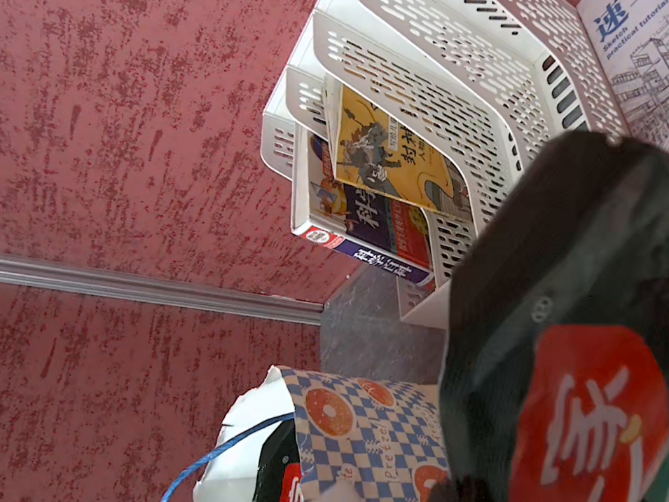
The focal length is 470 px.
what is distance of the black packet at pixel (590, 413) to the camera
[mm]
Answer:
Roughly 87 millimetres.
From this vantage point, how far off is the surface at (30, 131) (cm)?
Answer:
Roughly 69.6 centimetres.
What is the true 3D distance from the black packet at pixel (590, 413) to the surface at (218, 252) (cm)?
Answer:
Roughly 88.6 centimetres.
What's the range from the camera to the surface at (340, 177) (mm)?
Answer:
Roughly 486 millimetres.
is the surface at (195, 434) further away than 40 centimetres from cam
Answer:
Yes.
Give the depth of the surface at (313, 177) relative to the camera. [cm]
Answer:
Roughly 52.5 centimetres.
